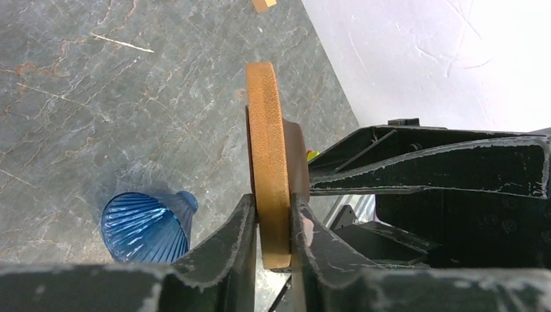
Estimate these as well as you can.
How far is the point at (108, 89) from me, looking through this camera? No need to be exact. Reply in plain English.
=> 36 cm, roughly.
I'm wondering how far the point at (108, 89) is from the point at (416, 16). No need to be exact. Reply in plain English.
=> Looks like 51 cm.
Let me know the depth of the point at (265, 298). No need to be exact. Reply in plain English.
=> The camera is 48 cm from the point at (265, 298).
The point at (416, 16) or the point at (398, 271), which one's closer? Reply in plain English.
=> the point at (398, 271)
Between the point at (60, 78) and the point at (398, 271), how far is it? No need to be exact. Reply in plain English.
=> Around 38 cm, point to point.
